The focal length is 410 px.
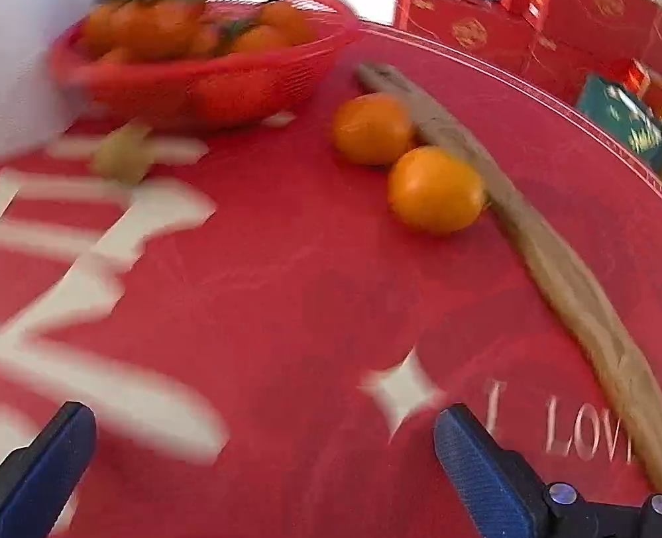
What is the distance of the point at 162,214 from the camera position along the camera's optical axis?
157 mm

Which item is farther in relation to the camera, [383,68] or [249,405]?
[383,68]

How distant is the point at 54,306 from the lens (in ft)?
0.409

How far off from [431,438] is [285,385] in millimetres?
48

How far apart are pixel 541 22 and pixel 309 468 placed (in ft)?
4.379

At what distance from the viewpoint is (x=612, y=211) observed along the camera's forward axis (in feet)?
0.664

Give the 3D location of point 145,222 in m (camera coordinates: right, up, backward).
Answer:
(-0.075, 0.020, -0.154)

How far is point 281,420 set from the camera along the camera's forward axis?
113 mm

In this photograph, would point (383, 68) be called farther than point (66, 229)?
Yes

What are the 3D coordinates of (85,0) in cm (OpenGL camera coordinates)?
(-14.6, 17.6, -18.3)

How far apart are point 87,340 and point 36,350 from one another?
0.021m

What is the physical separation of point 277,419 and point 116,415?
0.050 metres

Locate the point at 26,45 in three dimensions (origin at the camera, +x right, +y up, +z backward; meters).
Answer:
(-0.148, 0.119, -0.142)

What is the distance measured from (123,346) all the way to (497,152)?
210mm

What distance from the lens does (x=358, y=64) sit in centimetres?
24.2

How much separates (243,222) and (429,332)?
0.270 ft

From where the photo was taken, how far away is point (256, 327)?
131 mm

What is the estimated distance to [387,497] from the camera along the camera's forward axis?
4.06 inches

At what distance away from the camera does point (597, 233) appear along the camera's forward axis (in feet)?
0.611

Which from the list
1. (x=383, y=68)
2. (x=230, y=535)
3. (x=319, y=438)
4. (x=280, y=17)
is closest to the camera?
(x=230, y=535)

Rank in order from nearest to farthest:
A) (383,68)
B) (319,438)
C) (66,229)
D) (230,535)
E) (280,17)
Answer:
(230,535) → (319,438) → (66,229) → (280,17) → (383,68)

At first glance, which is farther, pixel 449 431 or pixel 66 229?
pixel 66 229

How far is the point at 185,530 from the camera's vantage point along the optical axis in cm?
9.0
